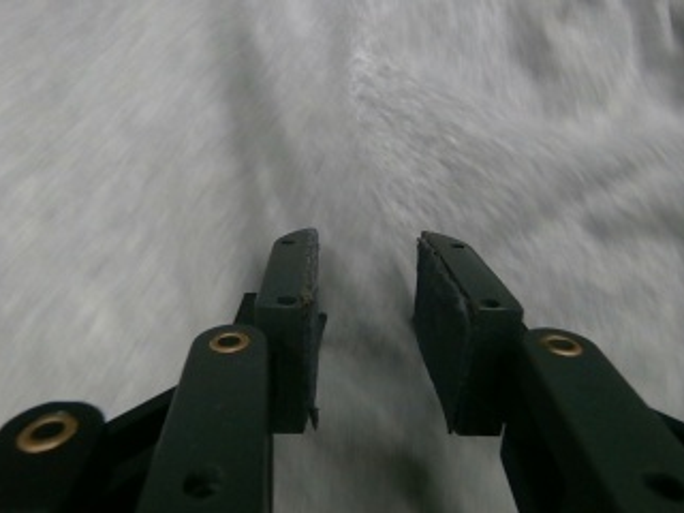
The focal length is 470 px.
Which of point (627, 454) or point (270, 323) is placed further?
point (270, 323)

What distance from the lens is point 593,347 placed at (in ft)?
0.246

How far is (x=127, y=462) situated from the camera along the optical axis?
0.065 metres

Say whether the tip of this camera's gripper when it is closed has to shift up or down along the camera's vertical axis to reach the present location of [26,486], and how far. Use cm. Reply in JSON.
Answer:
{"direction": "down", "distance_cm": 1.7}

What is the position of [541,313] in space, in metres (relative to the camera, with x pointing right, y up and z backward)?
(0.059, -0.017, -0.139)

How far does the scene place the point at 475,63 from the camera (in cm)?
16.9

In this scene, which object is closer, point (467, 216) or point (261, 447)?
point (261, 447)

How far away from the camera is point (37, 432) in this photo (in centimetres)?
5.9

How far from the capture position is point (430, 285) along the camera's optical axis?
9.8 cm

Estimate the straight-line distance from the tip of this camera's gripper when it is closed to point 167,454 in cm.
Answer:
6.7

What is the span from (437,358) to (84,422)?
0.062 meters

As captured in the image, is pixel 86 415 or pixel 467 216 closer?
pixel 86 415

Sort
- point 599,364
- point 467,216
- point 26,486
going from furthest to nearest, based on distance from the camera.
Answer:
point 467,216 → point 599,364 → point 26,486

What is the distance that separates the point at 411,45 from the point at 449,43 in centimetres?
1.4

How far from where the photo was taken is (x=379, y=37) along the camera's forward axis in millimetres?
169

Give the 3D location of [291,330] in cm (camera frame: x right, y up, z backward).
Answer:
(-0.9, -1.3, -7.8)

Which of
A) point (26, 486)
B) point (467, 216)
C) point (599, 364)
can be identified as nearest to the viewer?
point (26, 486)

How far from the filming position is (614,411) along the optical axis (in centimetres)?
6.2

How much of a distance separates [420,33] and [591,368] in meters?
0.141

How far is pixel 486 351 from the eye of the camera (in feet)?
0.259

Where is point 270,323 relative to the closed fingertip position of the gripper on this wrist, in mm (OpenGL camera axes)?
(-18, -3, 34)

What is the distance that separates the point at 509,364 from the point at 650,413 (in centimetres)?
2.2

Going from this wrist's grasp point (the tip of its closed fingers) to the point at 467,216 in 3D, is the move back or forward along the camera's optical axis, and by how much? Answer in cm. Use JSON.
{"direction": "forward", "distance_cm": 3.5}

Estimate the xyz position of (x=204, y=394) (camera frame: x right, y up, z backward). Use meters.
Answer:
(-0.019, -0.019, -0.062)

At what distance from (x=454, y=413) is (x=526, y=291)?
0.231ft

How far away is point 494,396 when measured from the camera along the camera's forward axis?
3.21 inches

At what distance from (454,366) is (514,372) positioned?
11 millimetres
